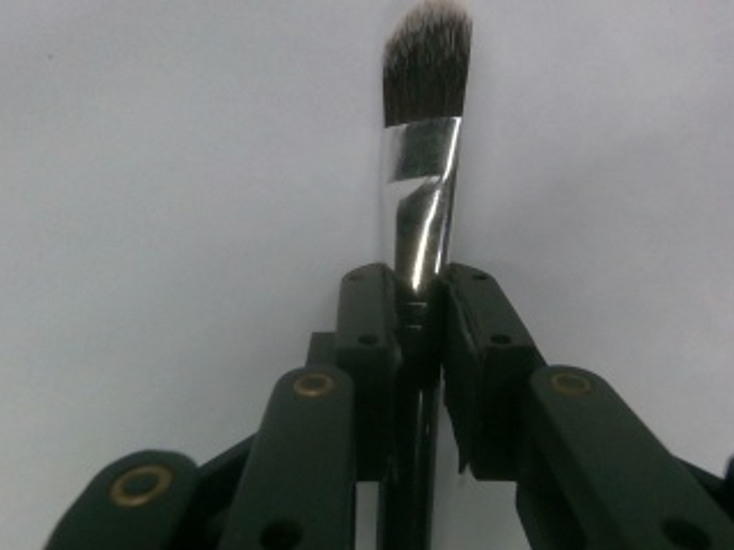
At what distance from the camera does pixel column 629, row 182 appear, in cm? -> 11.1 cm.
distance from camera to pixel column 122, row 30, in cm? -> 10.5 cm.
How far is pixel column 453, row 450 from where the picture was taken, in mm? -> 100 mm.
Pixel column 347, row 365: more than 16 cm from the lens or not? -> No.
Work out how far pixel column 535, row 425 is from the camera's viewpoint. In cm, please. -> 6.6 cm.
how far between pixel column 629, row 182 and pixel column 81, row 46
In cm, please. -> 12.2 cm.
